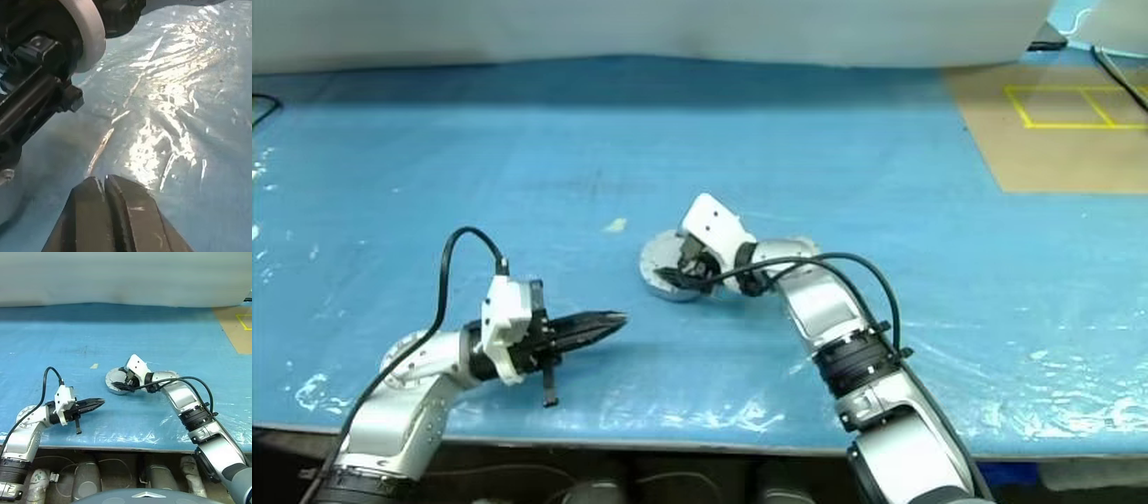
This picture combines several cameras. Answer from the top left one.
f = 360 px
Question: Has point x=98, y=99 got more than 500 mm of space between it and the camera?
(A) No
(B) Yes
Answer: (A)

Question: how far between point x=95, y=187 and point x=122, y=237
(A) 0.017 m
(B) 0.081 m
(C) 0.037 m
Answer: (A)

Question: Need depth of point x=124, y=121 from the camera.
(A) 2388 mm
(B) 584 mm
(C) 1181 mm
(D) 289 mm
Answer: (D)

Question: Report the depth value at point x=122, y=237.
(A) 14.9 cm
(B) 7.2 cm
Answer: (B)

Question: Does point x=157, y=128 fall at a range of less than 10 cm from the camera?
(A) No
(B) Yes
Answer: (A)

